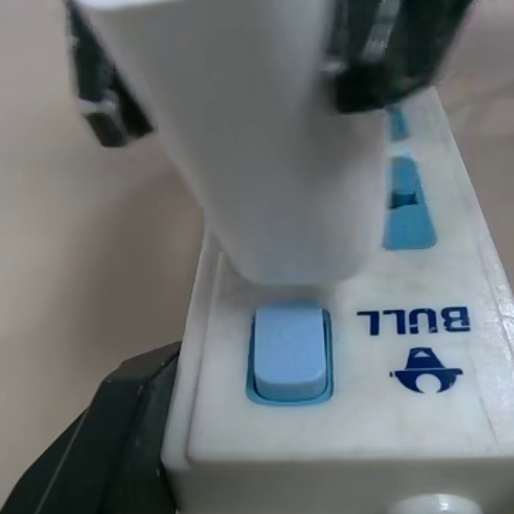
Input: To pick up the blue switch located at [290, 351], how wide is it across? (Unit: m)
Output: 0.012 metres
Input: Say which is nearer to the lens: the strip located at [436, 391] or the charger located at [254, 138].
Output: The charger
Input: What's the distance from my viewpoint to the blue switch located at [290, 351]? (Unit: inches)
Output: 3.4 inches
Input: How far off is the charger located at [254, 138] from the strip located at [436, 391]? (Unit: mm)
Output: 46 millimetres
